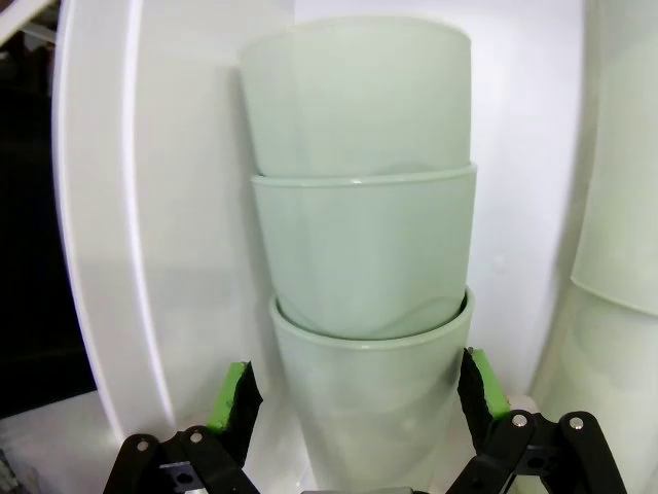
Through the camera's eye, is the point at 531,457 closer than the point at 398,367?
Yes

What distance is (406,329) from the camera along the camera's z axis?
0.356ft

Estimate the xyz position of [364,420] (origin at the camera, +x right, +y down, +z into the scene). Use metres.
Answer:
(0.011, 0.057, 0.120)

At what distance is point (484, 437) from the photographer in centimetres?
9.2

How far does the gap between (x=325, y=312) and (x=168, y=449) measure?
64mm

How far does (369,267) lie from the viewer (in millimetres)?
104

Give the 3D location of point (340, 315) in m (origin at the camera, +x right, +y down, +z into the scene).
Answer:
(0.003, 0.018, 0.108)

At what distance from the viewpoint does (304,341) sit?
0.374 feet

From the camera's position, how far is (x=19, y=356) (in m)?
0.272

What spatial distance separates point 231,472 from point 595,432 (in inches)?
3.75

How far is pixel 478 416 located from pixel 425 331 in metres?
0.033

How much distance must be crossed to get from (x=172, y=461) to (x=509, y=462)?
0.091 meters

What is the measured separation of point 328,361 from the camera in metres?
0.113

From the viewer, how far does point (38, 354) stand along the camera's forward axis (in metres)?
0.297

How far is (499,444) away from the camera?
78 mm

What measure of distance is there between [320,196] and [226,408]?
74 millimetres

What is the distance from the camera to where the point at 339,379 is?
0.115 meters

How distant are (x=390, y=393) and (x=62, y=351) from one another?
387mm

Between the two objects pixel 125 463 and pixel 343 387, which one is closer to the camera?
pixel 125 463

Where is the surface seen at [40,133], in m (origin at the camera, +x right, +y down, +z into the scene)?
(-0.309, -0.128, 0.296)
